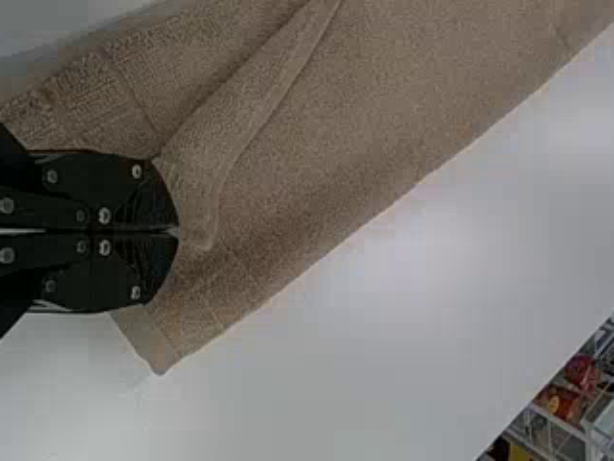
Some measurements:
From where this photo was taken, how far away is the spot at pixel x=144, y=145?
0.230 metres
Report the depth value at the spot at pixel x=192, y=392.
0.271 metres
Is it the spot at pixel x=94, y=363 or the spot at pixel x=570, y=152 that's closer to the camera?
the spot at pixel x=94, y=363
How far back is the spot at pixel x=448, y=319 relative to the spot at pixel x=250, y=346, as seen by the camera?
0.110 metres
